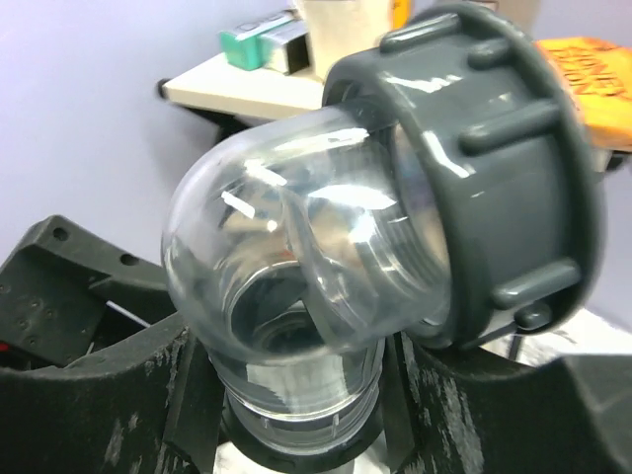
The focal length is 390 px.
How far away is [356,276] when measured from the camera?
8.0 centimetres

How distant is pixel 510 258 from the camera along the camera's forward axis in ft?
0.228

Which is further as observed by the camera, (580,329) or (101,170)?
(580,329)

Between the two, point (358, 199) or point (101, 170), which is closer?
point (358, 199)

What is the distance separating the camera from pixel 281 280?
80 mm

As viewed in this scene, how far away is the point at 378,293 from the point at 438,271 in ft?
0.042

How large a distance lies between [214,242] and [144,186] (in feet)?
1.994

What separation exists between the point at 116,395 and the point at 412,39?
0.086m

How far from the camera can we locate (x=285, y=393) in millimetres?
97

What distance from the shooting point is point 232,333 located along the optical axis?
82 millimetres

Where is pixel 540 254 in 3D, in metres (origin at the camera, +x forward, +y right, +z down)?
(0.071, 0.041, 0.003)

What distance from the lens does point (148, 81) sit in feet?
1.809

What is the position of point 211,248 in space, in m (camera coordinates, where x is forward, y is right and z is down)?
(0.082, -0.022, 0.002)

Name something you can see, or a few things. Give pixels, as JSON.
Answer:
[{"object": "clear elbow fitting", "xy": [287, 257]}, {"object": "wide grey ring nut", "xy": [504, 168]}]

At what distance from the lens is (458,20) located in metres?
0.079

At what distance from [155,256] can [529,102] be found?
0.720 m

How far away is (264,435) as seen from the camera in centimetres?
10.7

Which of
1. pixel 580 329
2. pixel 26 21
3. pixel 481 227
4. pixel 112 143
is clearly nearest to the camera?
pixel 481 227
